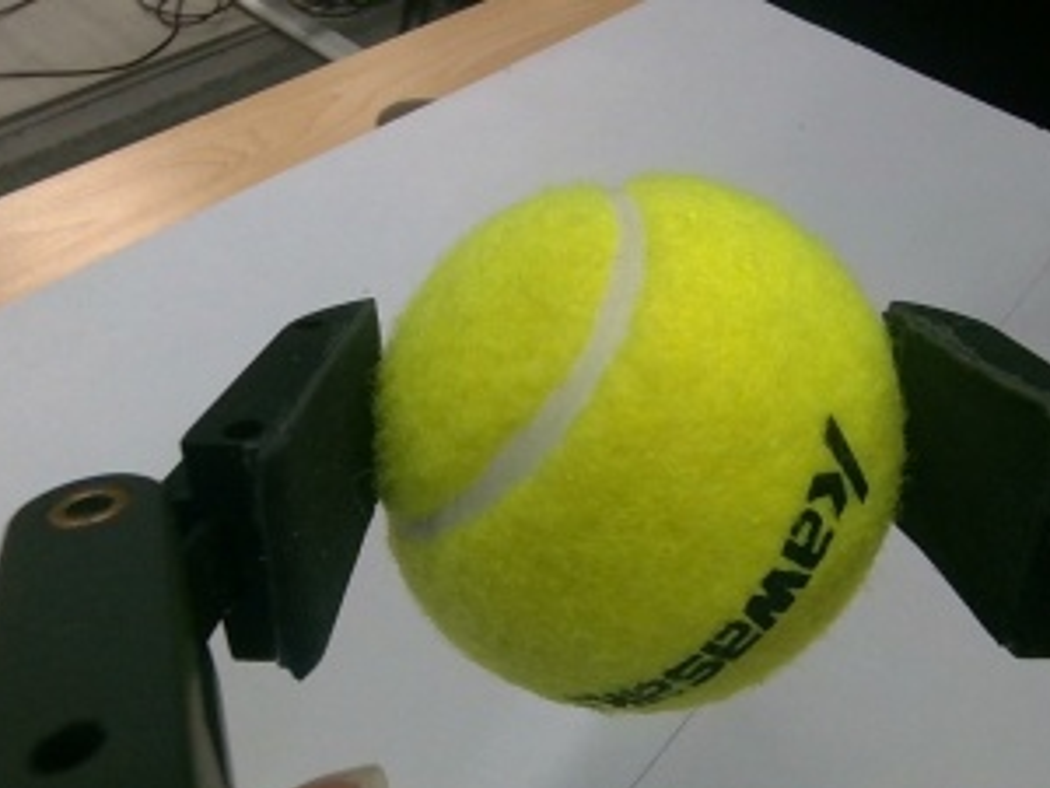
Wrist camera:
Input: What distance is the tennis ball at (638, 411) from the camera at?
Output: 7.7 cm
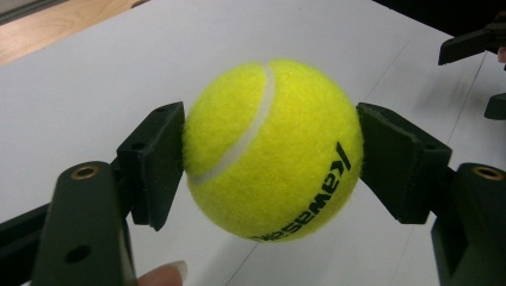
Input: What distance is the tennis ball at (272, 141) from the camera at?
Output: 7.8 cm
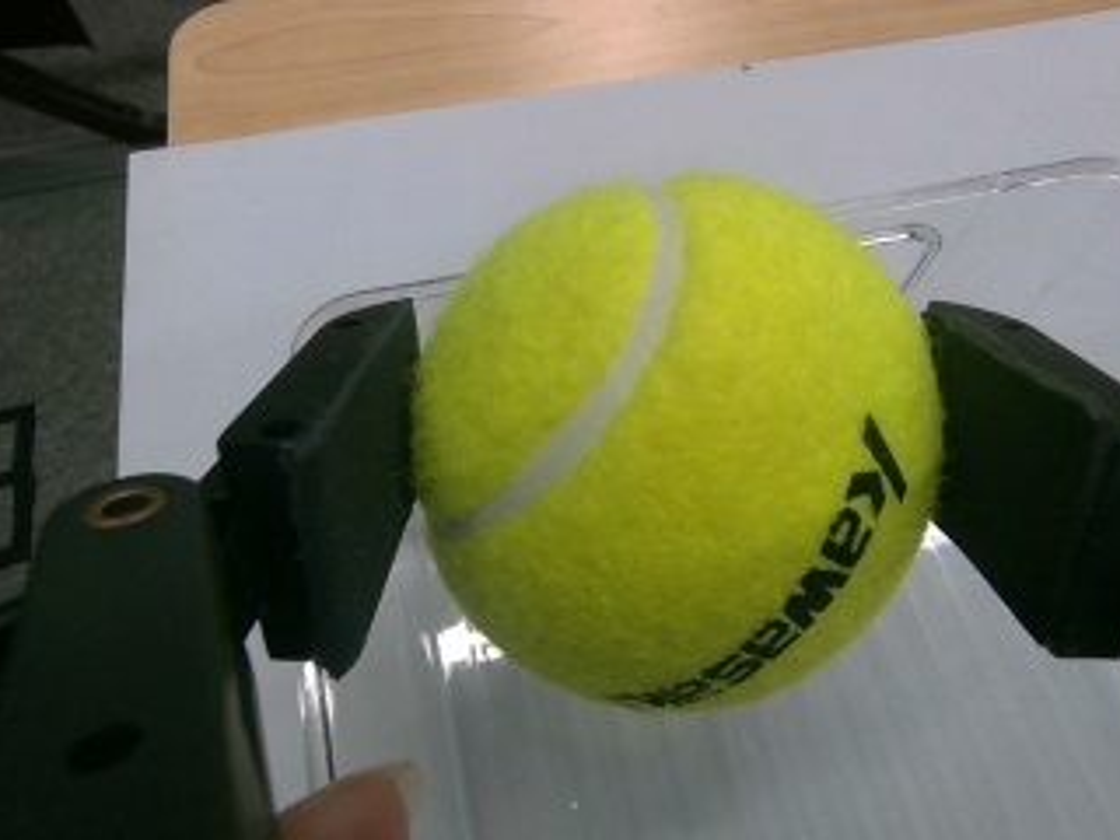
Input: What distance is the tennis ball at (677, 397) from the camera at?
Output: 7.7 cm
